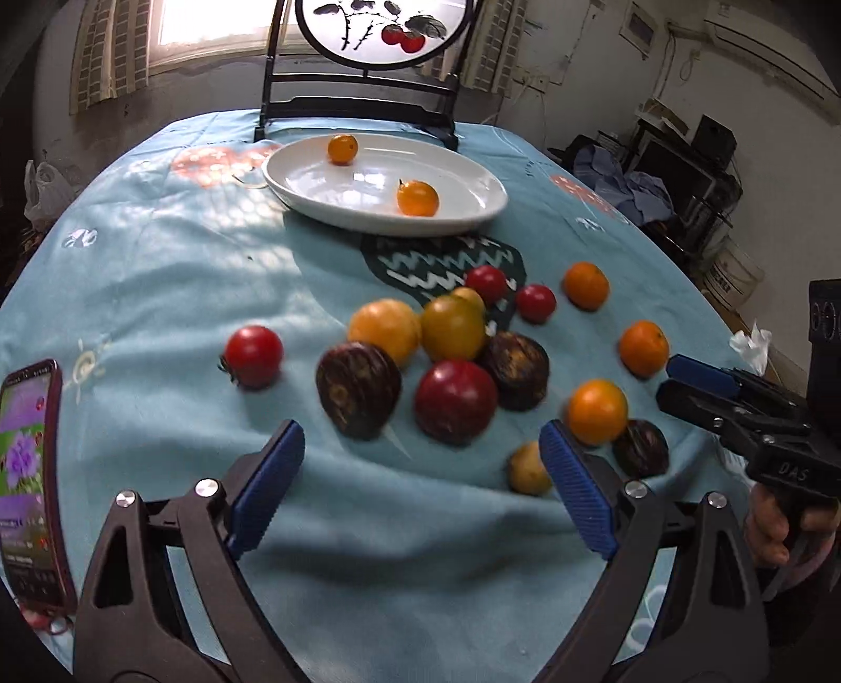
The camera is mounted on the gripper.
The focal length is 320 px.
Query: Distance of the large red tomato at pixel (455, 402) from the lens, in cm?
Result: 13.5 centimetres
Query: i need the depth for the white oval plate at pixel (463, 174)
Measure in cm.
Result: 36.9 centimetres
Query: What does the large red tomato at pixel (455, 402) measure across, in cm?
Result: 3.7 centimetres
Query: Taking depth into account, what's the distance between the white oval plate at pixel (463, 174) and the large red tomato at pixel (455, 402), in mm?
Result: 330 millimetres
